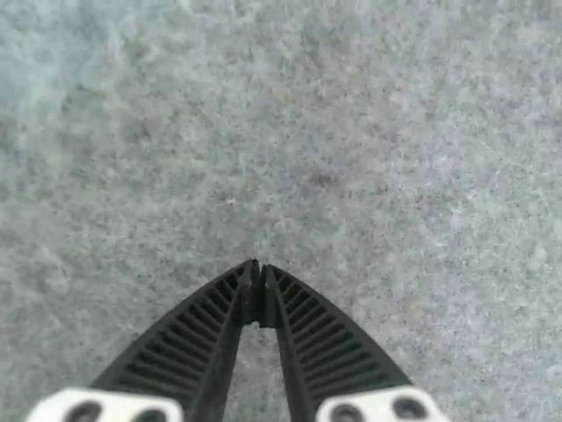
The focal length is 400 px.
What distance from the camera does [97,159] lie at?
0.128 m

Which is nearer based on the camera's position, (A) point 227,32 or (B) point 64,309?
(B) point 64,309

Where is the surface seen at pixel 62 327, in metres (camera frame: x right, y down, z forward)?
(-0.064, 0.037, 0.121)

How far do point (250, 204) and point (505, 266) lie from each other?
4.41 inches

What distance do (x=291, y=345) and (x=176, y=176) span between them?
7.0 cm

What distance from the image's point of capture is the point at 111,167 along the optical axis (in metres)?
0.129

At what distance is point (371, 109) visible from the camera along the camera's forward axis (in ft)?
0.521

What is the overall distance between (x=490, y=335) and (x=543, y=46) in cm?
13.7

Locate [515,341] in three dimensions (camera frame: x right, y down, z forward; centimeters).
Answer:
(9.9, 5.6, 16.6)

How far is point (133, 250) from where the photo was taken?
0.129 m

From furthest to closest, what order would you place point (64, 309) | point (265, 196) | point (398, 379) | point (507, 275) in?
point (507, 275)
point (265, 196)
point (64, 309)
point (398, 379)

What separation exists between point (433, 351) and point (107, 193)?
0.132 meters

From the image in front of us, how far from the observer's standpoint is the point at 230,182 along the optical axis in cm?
14.0

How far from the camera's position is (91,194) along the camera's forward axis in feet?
0.416

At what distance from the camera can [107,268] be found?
0.126 metres

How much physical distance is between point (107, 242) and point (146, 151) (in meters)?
0.032

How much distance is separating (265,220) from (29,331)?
0.261ft

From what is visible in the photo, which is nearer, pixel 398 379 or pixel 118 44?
pixel 398 379

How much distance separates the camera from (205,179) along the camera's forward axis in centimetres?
13.7

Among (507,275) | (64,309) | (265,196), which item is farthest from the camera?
(507,275)

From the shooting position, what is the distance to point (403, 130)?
0.162 meters

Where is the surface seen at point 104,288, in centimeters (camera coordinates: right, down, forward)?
(-5.4, 2.6, 12.5)

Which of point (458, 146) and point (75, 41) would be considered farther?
point (458, 146)
